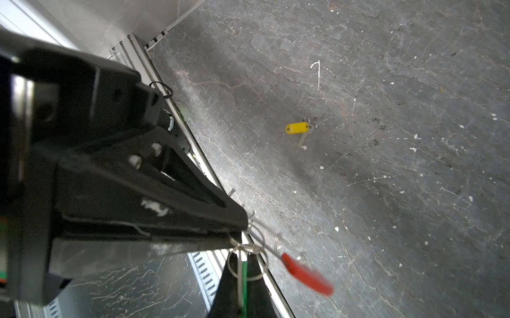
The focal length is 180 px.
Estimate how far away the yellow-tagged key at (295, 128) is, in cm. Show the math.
Physical size ≈ 5.0 cm
Edge pixels: (285, 129), (309, 127)
Size in the image = √((309 − 285)² + (129 − 127)²) = 24 px
Depth = focal length × physical size ÷ size in the image = 180 × 5.0 ÷ 24 = 37.5 cm
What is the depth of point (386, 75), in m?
0.37
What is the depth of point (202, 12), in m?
0.51
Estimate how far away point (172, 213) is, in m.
0.08
